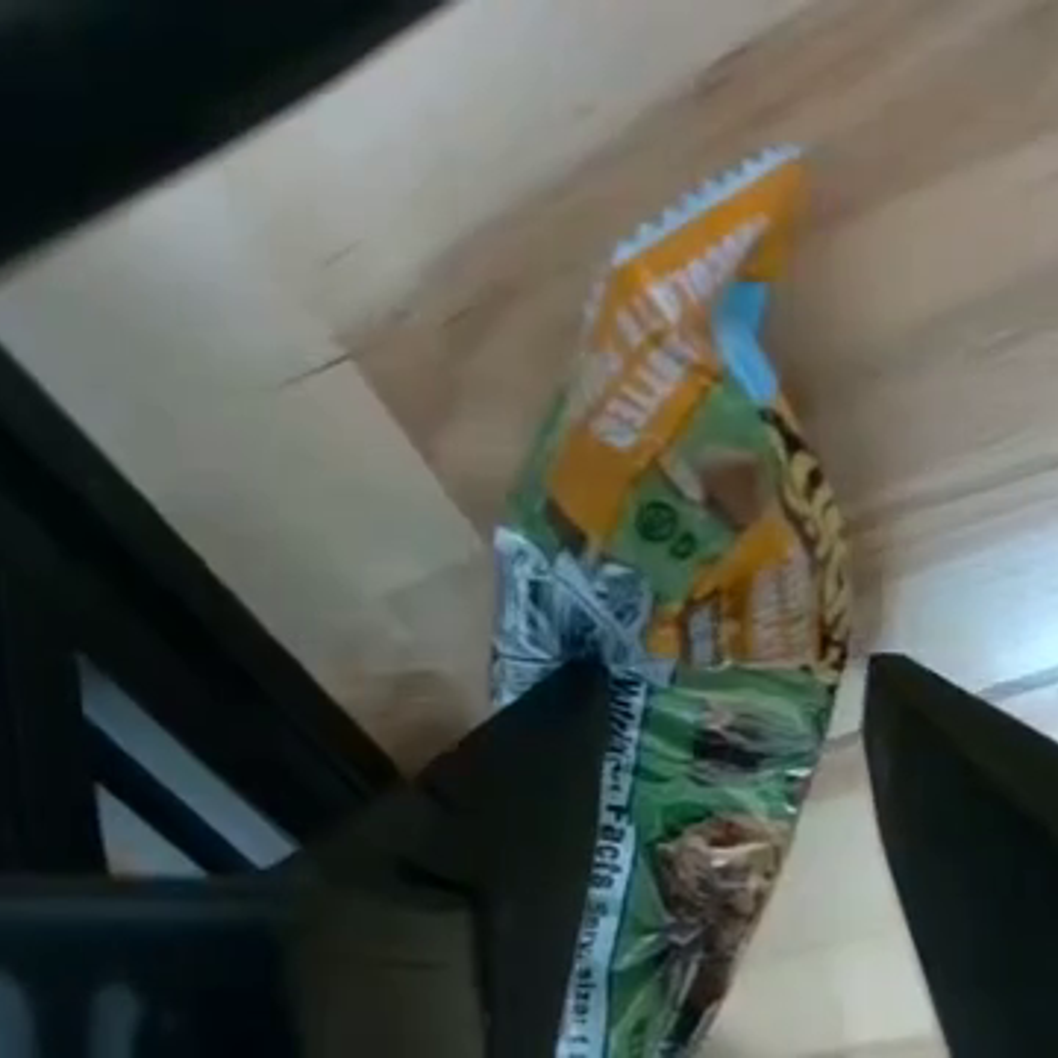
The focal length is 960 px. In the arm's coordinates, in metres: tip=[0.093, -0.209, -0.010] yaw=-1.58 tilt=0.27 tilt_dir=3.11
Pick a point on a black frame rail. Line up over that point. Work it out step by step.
Black frame rail: pixel (63, 589)
Where the gripper would land: (741, 704)
Offset right in the picture: about -0.068 m
Offset up in the picture: about 0.021 m
Picture right, in the arm's axes = (cos(yaw), sin(yaw)) = (cos(-1.58), sin(-1.58)) = (-0.009, -1.000)
Picture up, in the arm's axes = (-sin(yaw), cos(yaw)) = (1.000, -0.009)
Move = offset right * picture right + offset up * picture up = -0.068 * (-0.009, -1.000) + 0.021 * (1.000, -0.009) = (0.022, 0.068) m
Target = tip + move = (0.093, -0.209) + (0.022, 0.068) = (0.115, -0.141) m
Length of the move = sqrt(0.022^2 + 0.068^2) = 0.071 m
Lined up before the move (within 0.02 m)? 0.071 >= 0.02, so no
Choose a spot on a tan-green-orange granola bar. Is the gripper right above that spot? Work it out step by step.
Tan-green-orange granola bar: pixel (692, 559)
Where the gripper would land: (741, 704)
Offset right in the picture: about -0.006 m
Offset up in the picture: about 0.028 m
Picture right, in the arm's axes = (cos(yaw), sin(yaw)) = (cos(-1.58), sin(-1.58)) = (-0.009, -1.000)
Picture up, in the arm's axes = (-sin(yaw), cos(yaw)) = (1.000, -0.009)
Move = offset right * picture right + offset up * picture up = -0.006 * (-0.009, -1.000) + 0.028 * (1.000, -0.009) = (0.028, 0.006) m
Target = tip + move = (0.093, -0.209) + (0.028, 0.006) = (0.121, -0.203) m
Length of the move = sqrt(0.028^2 + 0.006^2) = 0.029 m
Lined up (within 0.02 m)? 0.029 >= 0.02, so no
